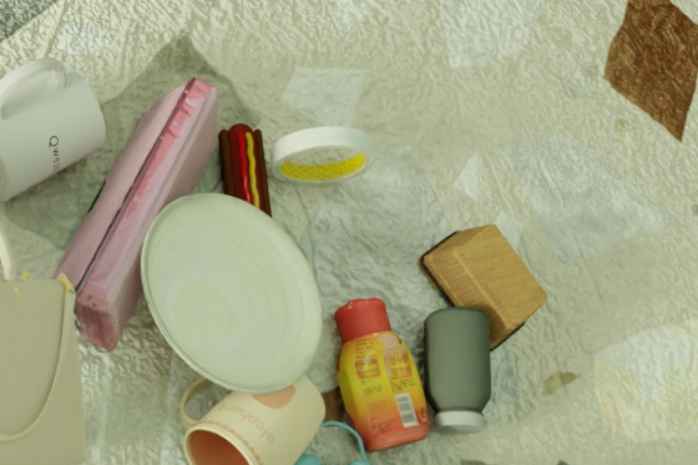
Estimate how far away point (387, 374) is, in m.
0.990
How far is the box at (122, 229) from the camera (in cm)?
96.3
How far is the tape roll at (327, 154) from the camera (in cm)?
103.3
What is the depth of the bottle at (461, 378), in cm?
103.6
